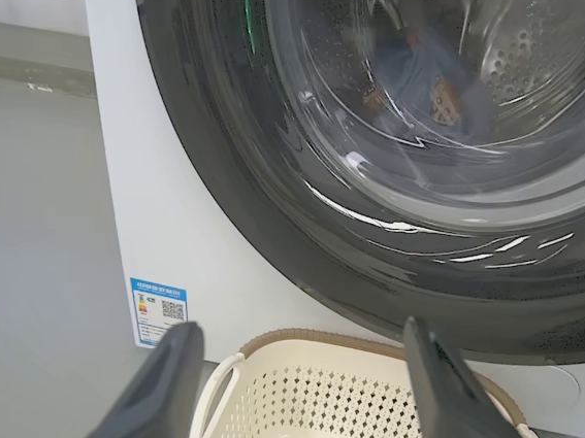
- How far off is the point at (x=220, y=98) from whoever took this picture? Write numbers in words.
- Four hundred four millimetres.
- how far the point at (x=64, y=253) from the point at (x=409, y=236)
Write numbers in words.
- Five hundred ninety-one millimetres.
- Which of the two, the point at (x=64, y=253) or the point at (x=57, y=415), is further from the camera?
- The point at (x=64, y=253).
